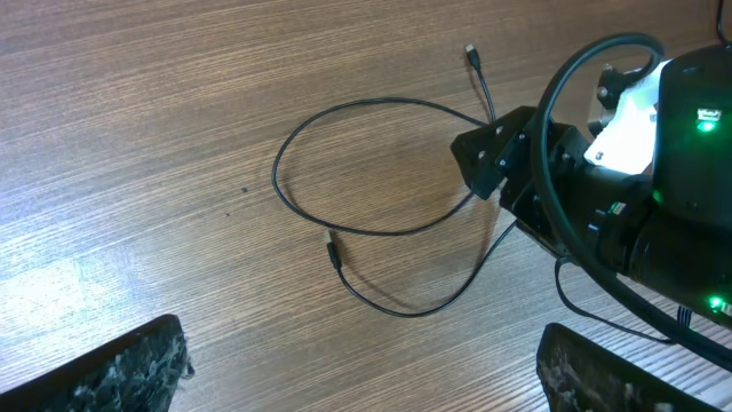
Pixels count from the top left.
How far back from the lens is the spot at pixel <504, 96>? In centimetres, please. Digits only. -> 38.7
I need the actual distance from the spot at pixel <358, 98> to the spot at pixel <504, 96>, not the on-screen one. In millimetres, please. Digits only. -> 156
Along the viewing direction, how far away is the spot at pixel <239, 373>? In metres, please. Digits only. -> 0.309
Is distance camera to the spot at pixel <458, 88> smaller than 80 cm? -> yes
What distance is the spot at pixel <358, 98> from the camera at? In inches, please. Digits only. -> 14.1
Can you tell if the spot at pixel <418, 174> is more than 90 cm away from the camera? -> no
